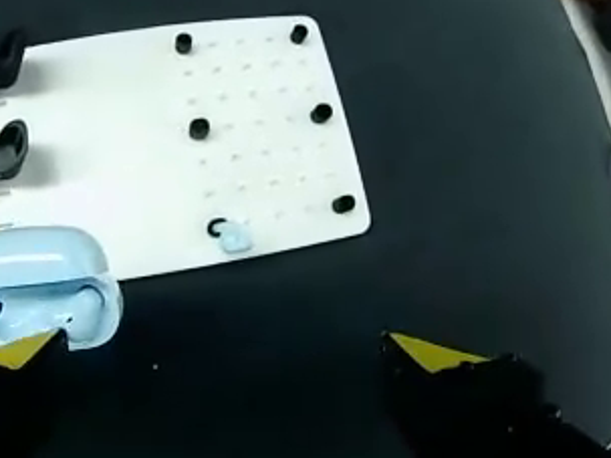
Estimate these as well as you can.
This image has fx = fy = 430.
Point column 146, row 450 is how far from the camera?
22.6 cm
The light blue earbud near column 234, row 239 is how far from the camera?
21.6 cm
Point column 253, row 424 is how far from the camera?
24.9 cm
Point column 111, row 194 is how far from the camera?
22.8 cm
Point column 33, row 257 is how far from the camera?
9.4 cm
